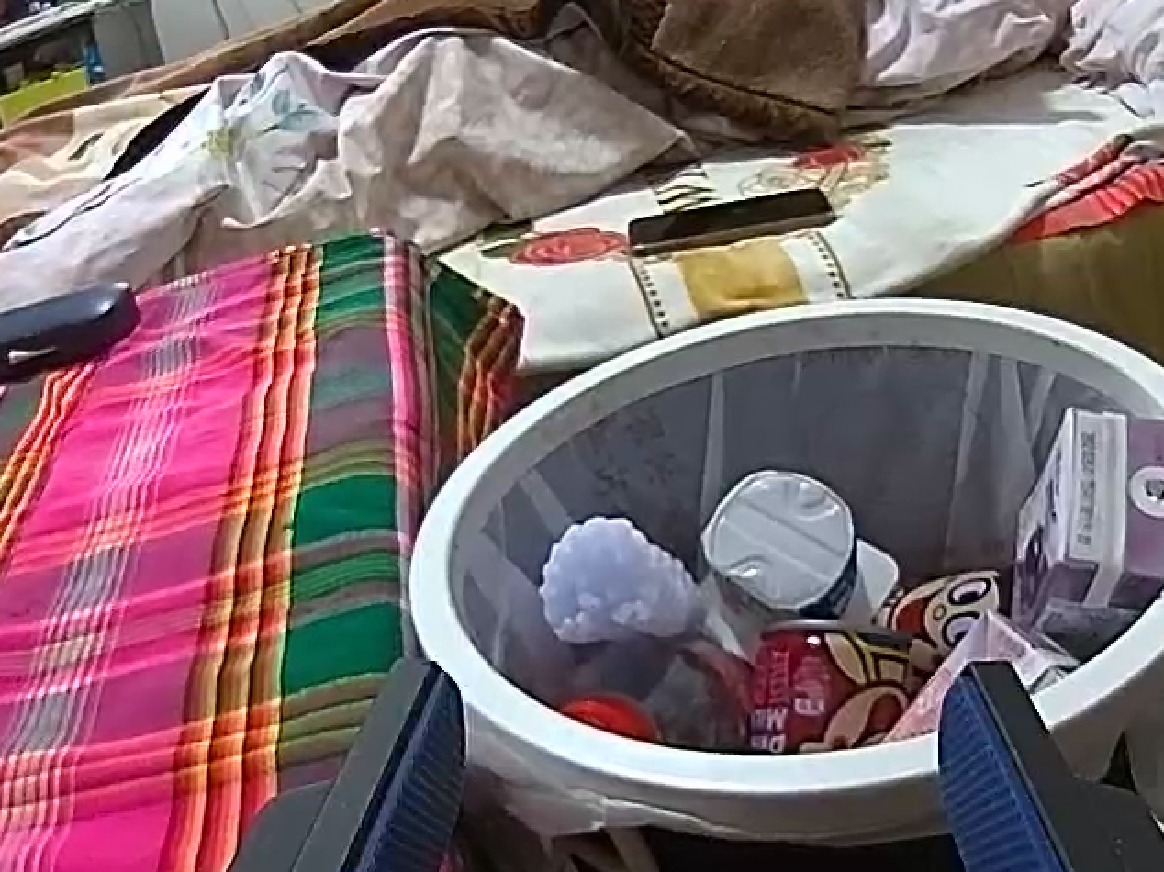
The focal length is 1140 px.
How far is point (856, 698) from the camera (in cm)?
32.7
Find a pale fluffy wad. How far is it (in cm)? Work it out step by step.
Location: (599, 573)
Edge pixels: (540, 585), (690, 575)
Span in the image = √((690 - 540)² + (585 - 575)²) = 150 px
Actual span ≈ 4.2 cm
Depth = focal length × actual span / span in the image = 1140 × 4.2 / 150 = 31.9 cm
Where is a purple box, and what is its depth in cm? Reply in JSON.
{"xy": [1104, 509], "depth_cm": 28.6}
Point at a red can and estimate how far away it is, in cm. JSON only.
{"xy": [810, 693], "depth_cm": 32.9}
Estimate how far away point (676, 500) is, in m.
0.43
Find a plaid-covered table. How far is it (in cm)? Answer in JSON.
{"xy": [21, 555], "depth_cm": 37.2}
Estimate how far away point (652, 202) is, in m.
0.95
